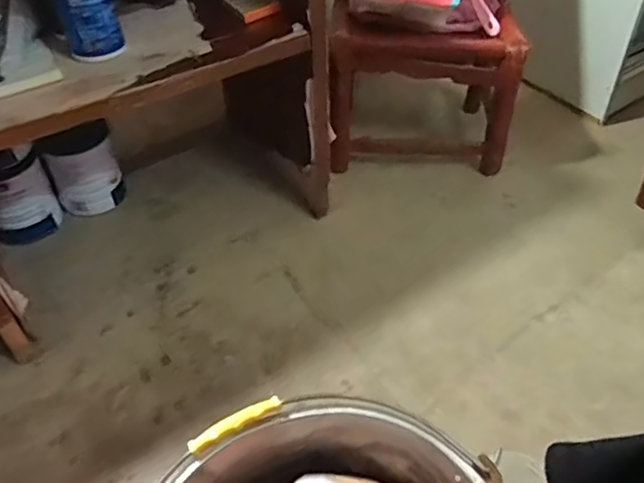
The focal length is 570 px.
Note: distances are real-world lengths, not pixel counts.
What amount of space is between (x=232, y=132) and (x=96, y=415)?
2.219 feet

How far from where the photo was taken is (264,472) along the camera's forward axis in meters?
0.64

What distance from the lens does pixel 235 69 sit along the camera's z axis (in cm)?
84.4

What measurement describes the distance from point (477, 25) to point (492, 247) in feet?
1.47

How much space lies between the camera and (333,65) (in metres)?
1.10

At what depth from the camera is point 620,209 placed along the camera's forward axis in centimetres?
111.3

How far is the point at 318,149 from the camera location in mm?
1034

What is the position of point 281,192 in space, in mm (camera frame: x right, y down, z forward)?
(-86, -104, 1229)

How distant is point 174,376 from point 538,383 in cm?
58.3

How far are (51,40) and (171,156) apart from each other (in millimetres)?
475

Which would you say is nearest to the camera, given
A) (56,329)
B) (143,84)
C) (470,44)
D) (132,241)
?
(143,84)

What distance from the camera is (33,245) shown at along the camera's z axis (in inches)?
45.52

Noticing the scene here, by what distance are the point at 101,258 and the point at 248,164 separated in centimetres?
36.2

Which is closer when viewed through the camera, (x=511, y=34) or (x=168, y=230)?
(x=511, y=34)

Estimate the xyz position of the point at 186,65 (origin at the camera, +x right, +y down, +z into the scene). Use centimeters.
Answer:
(-19.1, -25.0, 82.2)

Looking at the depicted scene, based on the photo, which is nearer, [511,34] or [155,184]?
[511,34]

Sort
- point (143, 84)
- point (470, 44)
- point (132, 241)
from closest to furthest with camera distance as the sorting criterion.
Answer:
point (143, 84)
point (470, 44)
point (132, 241)

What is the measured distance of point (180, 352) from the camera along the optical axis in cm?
101.3

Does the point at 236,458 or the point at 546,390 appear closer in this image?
the point at 236,458

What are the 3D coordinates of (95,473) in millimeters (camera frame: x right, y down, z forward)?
(-331, 340, 884)

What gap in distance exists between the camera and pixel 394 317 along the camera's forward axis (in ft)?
3.32

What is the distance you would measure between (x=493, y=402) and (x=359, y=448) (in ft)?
1.06

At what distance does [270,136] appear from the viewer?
1284mm
